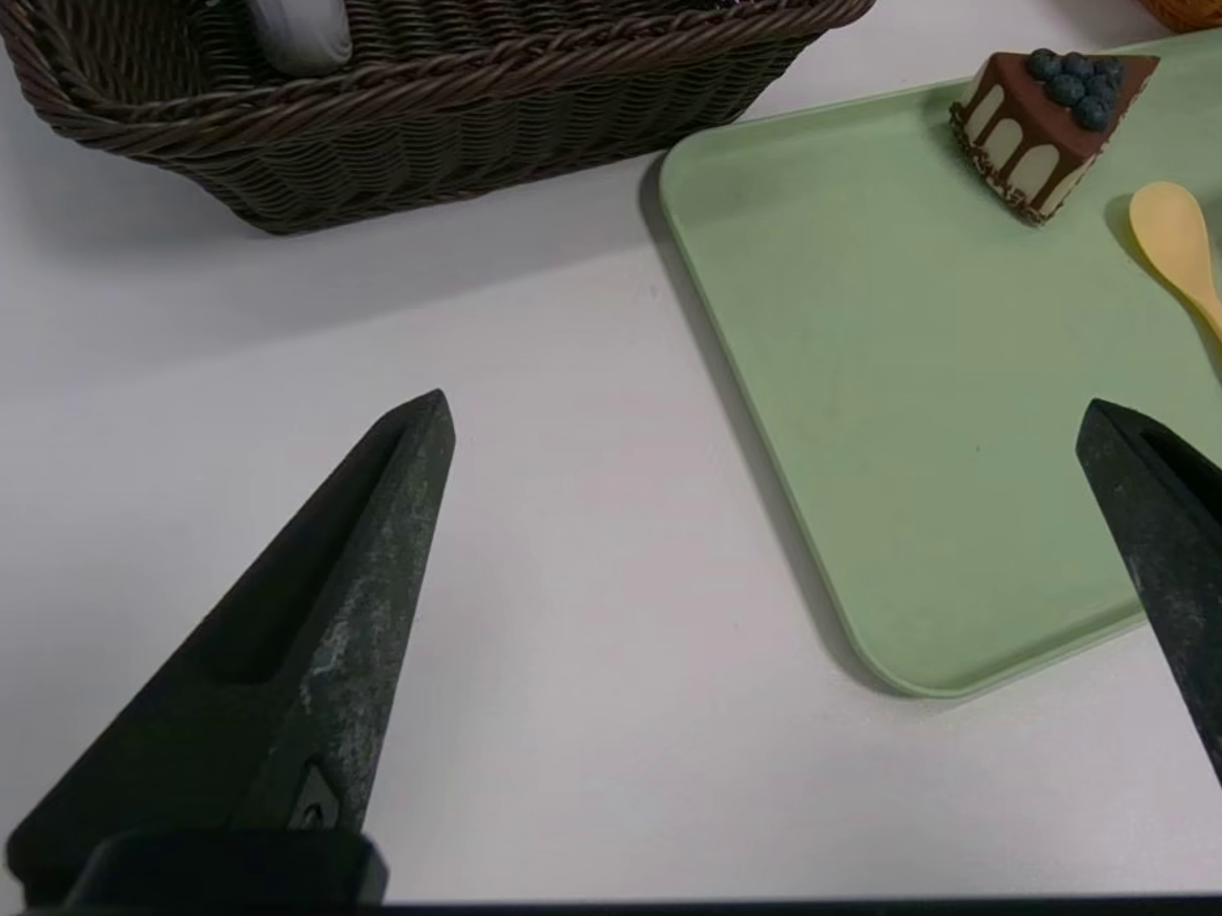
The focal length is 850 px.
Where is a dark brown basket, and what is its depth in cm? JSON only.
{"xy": [419, 119], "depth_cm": 29.1}
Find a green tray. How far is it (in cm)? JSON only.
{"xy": [915, 405], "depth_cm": 35.7}
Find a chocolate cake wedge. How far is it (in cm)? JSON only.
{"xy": [1047, 111], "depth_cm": 37.4}
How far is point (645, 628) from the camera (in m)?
0.307
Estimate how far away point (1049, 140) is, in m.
0.372
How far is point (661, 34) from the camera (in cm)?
29.4
